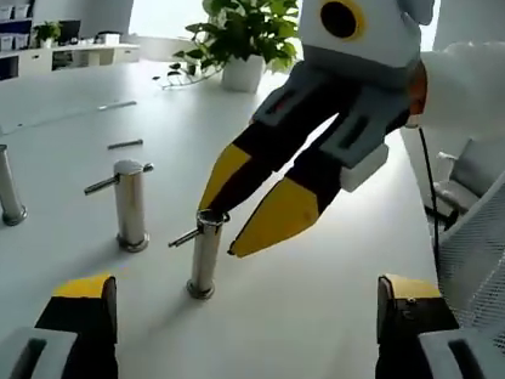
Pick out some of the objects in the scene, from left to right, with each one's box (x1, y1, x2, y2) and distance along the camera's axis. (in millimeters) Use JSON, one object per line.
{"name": "green potted plant", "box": [33, 22, 61, 49], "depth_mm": 2088}
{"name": "silver metal cylinder", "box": [114, 159, 153, 253], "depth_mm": 165}
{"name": "silver metal cylinder", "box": [186, 210, 228, 300], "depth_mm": 143}

